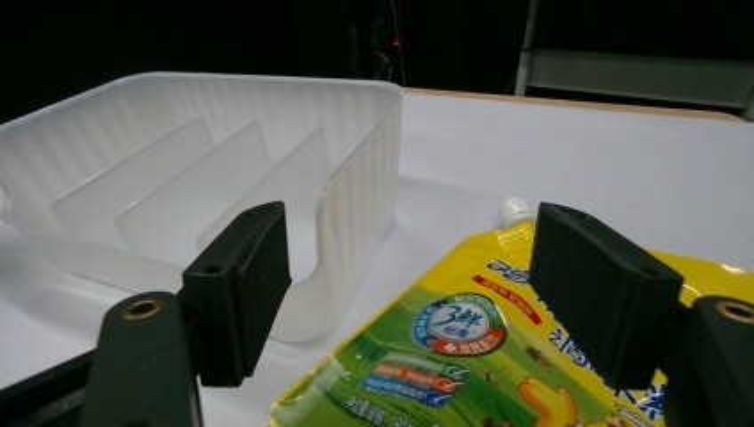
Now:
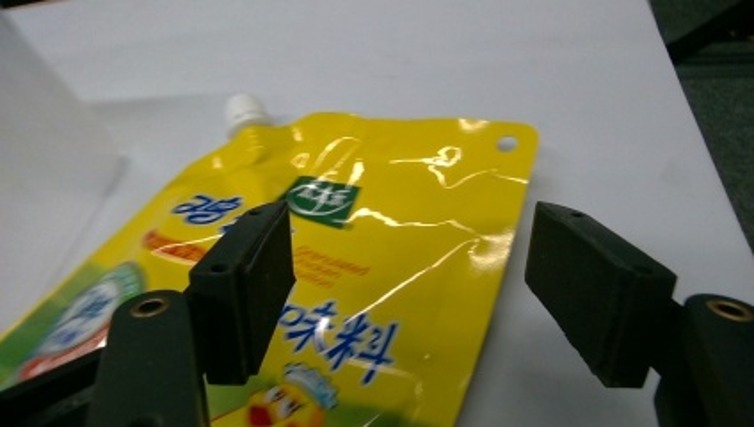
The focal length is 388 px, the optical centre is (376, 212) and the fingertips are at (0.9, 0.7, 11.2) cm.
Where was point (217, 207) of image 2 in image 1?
[519, 273]
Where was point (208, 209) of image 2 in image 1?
[514, 273]
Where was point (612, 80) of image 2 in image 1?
out of view
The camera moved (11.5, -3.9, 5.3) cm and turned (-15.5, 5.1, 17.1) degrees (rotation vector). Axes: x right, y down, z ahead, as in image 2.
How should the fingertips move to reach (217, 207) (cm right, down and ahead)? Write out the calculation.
Match in image 1: (519, 273)
Lens distortion: small
Corrected for the turn = (519, 273) rotated by (15.5, -5.1, -17.1) degrees = (478, 130)
Parallax in x = 478 - 217 = 261 px
Pixels from centre = 478 - 376 = 102 px
Depth = (focal length · move right - pixels from centre · move ahead) / parallax = (388 · 11.5 - 102 · 5.3) / 261 = (4462 - 540.6) / 261 = 3921.4 / 261 = 15.0 cm
Right of the camera = (x - centre x) · depth / focal length = (217 - 376) · 15.0 / 388 = -6.1 cm
Down from the camera = (y - centre y) · depth / focal length = (207 - 212) · 15.0 / 388 = -0.2 cm
From the fingertips = (right, down, depth) - fingertips = (-6.1, -0.2, 15.0) - (0.9, 0.7, 11.2) = (-7.0, -0.9, 3.8) cm
Between the fingers? no
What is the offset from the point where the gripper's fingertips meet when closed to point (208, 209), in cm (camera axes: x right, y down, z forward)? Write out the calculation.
Match in image 1: (514, 273)
Lens distortion: small
Corrected for the turn = (514, 273) rotated by (15.5, -5.1, -17.1) degrees = (473, 131)
Parallax in x = 473 - 208 = 265 px
Pixels from centre = 473 - 376 = 97 px
Depth = (focal length · move right - pixels from centre · move ahead) / parallax = (388 · 11.5 - 97 · 5.3) / 265 = (4462 - 514.1) / 265 = 3947.9 / 265 = 14.9 cm
Right of the camera = (x - centre x) · depth / focal length = (208 - 376) · 14.9 / 388 = -6.5 cm
Down from the camera = (y - centre y) · depth / focal length = (209 - 212) · 14.9 / 388 = -0.1 cm
From the fingertips = (right, down, depth) - fingertips = (-6.5, -0.1, 14.9) - (0.9, 0.7, 11.2) = (-7.4, -0.8, 3.7) cm
Between the fingers? no
